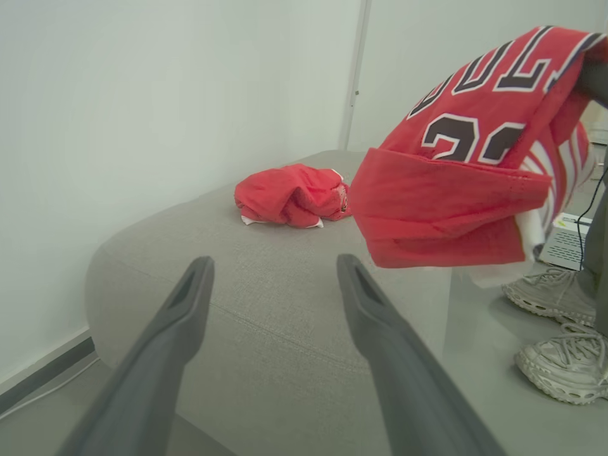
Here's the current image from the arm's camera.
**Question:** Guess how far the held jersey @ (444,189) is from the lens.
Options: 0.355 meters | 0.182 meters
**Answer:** 0.182 meters

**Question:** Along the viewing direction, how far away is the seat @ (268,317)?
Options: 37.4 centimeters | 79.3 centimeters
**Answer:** 37.4 centimeters

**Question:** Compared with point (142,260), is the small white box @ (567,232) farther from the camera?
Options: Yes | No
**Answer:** Yes

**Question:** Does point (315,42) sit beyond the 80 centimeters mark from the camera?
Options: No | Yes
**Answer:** Yes

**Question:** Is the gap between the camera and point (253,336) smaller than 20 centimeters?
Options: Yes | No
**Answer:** No

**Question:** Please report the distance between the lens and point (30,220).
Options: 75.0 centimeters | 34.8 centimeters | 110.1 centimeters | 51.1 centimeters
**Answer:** 51.1 centimeters

